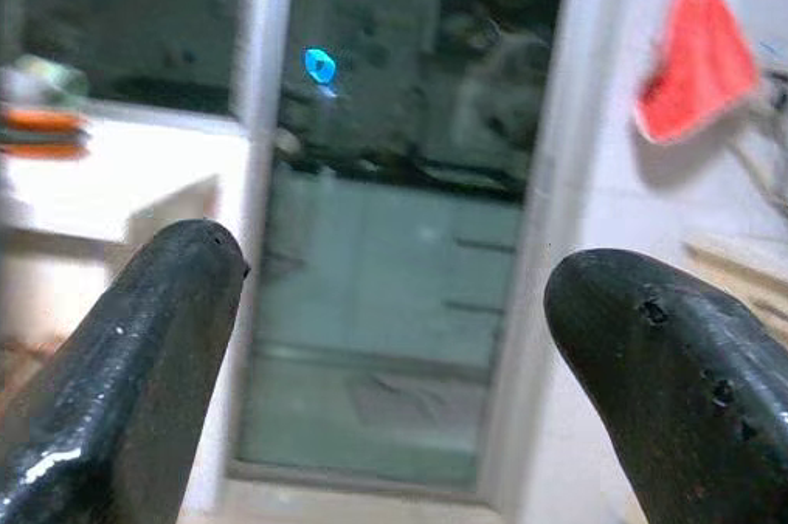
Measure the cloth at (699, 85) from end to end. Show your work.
Real span ≈ 20.6 cm
Edges: (681, 138), (727, 6)
Span in the image = √((727 − 681)² + (138 − 6)²) = 140 px
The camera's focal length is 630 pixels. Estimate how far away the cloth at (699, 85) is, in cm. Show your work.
Depth = focal length × real span ÷ span in the image = 630 × 20.6 ÷ 140 = 92.7 cm
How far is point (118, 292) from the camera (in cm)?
7.3
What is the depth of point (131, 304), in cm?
7.1
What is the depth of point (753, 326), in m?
0.068
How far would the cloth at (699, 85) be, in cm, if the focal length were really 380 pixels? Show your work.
Depth = focal length × real span ÷ span in the image = 380 × 20.6 ÷ 140 = 55.9 cm
